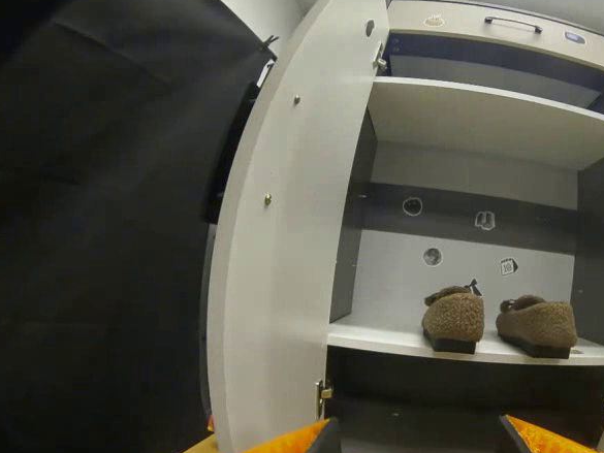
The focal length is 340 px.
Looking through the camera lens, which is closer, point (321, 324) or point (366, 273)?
point (321, 324)

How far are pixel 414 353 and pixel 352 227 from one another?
0.30 m

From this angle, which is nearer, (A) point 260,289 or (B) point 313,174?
(A) point 260,289

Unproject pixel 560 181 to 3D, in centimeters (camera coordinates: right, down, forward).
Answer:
(54.1, -14.0, 55.4)

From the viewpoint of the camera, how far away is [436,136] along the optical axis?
0.62 m

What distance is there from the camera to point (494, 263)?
58.5 centimetres

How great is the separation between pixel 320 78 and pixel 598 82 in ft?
1.96

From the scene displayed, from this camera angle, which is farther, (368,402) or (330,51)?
(368,402)

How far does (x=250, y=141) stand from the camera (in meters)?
0.21

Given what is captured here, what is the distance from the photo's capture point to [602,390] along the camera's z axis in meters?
0.29

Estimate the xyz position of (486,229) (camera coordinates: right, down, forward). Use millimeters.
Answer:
(373, -1, 599)

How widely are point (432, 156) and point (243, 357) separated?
0.61 metres

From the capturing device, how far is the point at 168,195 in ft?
2.94

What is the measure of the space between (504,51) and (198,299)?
1064 millimetres

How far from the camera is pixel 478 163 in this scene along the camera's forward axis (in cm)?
62.0

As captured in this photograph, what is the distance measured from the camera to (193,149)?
96.9 centimetres

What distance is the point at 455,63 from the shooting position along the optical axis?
57.3cm
